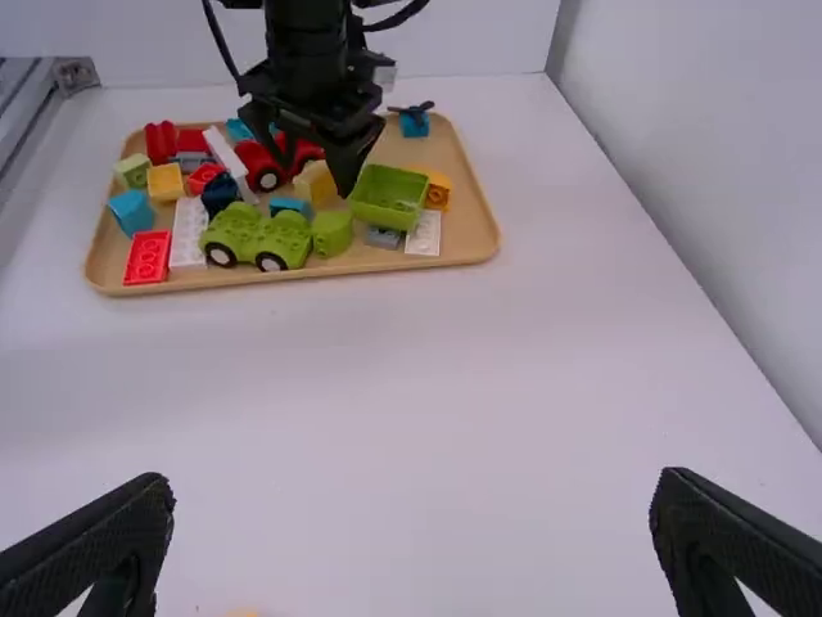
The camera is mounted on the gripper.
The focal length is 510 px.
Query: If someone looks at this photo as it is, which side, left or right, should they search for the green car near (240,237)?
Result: Left
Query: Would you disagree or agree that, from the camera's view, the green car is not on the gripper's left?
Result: Disagree
